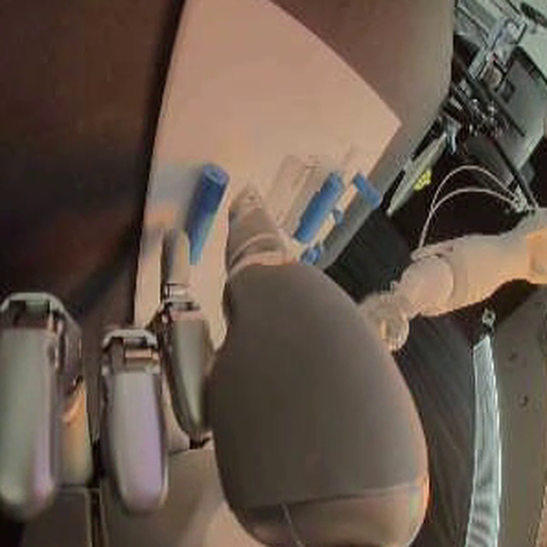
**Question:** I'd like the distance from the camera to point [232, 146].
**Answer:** 0.133 meters

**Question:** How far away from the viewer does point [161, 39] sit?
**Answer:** 0.069 meters

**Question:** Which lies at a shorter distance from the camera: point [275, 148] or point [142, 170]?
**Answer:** point [142, 170]

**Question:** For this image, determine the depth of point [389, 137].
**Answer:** 0.359 meters

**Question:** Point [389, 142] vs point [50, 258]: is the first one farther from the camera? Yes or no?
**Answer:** yes

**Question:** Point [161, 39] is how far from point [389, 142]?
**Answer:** 0.404 meters

